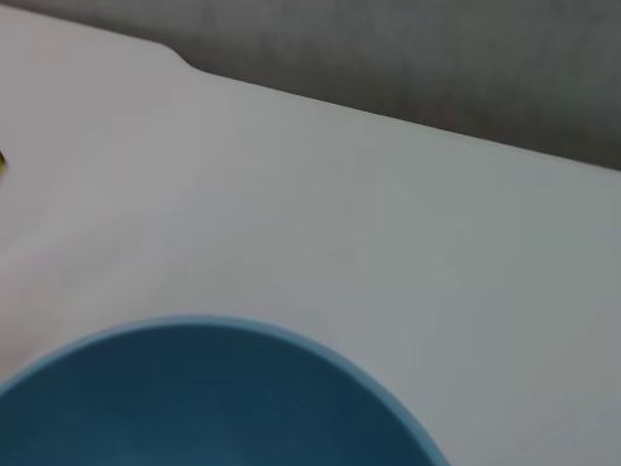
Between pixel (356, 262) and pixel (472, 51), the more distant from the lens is pixel (472, 51).
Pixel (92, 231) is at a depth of 438 millimetres.
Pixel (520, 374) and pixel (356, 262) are 104 millimetres apart.
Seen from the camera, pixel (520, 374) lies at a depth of 360 millimetres.
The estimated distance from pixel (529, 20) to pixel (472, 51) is 43 millimetres.
